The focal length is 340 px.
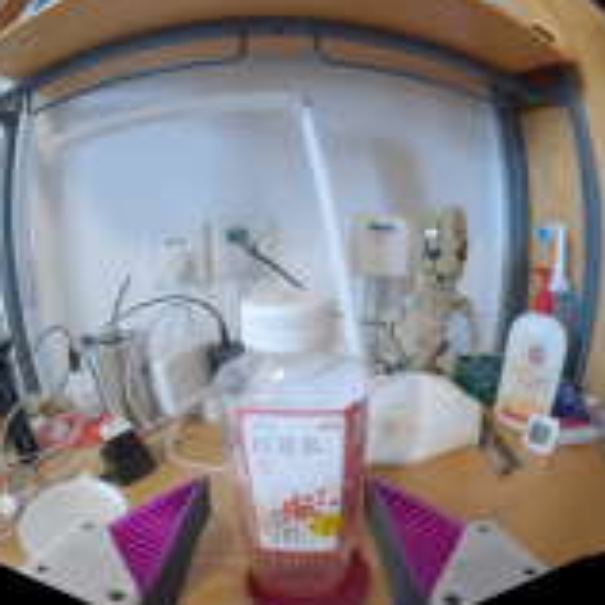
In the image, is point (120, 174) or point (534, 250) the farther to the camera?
point (534, 250)

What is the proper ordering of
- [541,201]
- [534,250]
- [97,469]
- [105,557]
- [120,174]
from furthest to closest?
[534,250], [541,201], [120,174], [97,469], [105,557]

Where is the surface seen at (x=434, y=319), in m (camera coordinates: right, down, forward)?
(0.157, 0.017, 0.378)

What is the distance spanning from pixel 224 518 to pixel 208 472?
65 mm

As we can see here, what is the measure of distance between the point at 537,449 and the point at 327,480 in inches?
12.21

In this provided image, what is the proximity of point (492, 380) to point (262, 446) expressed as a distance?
1.289 feet

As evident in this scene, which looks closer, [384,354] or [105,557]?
[105,557]

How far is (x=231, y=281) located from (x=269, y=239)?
7.8cm

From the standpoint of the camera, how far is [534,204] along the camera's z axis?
462 millimetres

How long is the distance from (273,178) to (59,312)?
0.38 metres

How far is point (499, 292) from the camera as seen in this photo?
53.1 cm

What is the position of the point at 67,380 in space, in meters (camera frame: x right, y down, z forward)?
(-0.371, 0.111, 0.422)

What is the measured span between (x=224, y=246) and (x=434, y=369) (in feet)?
1.04

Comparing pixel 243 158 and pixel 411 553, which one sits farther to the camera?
pixel 243 158

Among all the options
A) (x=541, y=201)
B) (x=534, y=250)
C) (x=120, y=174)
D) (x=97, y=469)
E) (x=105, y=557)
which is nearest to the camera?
(x=105, y=557)

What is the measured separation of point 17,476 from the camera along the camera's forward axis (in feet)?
0.75

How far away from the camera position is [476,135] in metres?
0.48

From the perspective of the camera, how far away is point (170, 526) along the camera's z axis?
94mm

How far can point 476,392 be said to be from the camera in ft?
1.31

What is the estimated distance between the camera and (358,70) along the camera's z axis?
1.405ft

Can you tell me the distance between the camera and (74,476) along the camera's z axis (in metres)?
0.26

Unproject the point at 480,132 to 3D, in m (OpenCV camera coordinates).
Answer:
(0.320, -0.320, 0.479)

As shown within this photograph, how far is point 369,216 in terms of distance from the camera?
0.43 m
